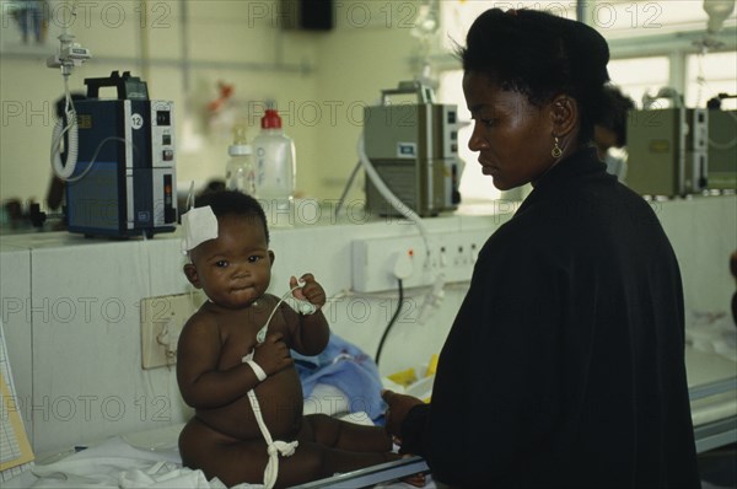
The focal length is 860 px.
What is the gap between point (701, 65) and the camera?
275 centimetres

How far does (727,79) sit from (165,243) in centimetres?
199

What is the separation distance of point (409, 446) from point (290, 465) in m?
0.17

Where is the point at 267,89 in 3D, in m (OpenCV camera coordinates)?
(-0.67, -1.02, 5.70)

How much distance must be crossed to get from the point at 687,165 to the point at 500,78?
161 centimetres

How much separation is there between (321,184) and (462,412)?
4.75 meters

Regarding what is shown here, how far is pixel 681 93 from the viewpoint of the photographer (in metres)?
2.70

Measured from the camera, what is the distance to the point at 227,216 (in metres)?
1.25

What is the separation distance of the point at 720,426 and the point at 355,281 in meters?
0.80

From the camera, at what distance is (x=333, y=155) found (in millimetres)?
5738

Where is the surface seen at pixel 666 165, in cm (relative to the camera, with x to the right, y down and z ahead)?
(86, -23, 249)

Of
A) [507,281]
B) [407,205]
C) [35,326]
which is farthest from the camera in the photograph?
[407,205]

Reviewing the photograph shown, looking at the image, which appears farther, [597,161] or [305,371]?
[305,371]

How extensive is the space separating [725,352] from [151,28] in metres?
4.04

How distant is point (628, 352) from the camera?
1051 millimetres

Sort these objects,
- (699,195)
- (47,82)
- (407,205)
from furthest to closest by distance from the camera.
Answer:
(47,82)
(699,195)
(407,205)

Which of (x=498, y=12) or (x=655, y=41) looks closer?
(x=498, y=12)

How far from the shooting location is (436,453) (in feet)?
3.61

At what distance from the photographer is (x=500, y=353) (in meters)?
1.01

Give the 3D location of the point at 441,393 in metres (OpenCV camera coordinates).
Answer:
(0.09, 0.19, 1.10)

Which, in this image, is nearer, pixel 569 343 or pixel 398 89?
pixel 569 343

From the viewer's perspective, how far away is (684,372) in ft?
3.91

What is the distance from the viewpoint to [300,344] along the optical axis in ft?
4.44
